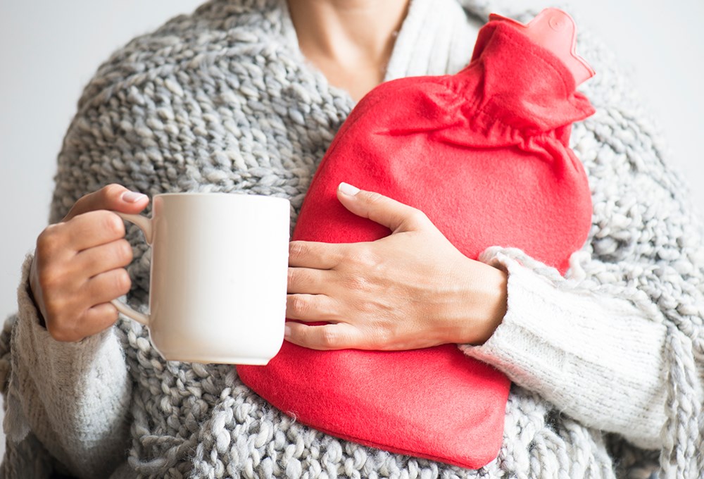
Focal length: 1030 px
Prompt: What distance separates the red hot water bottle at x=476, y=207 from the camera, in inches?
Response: 28.6 inches

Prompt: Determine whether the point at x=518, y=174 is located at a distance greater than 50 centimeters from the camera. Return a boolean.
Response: true

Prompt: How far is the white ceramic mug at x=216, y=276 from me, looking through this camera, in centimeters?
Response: 58.5 centimeters

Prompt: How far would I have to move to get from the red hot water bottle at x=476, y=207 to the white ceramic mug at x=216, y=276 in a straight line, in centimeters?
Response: 22.0 centimeters

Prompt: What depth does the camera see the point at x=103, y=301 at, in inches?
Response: 25.5 inches

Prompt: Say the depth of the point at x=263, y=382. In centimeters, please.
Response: 70.2 centimeters

